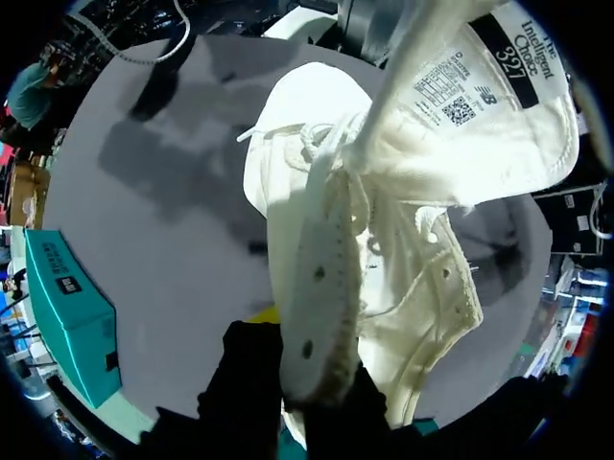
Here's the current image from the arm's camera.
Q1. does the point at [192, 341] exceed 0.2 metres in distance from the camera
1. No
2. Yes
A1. 2

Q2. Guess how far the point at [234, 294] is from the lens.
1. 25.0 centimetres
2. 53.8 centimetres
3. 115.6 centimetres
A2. 1

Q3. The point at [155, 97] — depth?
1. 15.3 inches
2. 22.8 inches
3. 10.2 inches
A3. 3

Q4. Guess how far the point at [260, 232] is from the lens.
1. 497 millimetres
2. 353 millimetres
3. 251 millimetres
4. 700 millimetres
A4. 3

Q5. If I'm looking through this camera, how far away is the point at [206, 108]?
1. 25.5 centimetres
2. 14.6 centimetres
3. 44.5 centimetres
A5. 1

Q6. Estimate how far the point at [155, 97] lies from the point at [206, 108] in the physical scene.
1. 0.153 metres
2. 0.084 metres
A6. 1

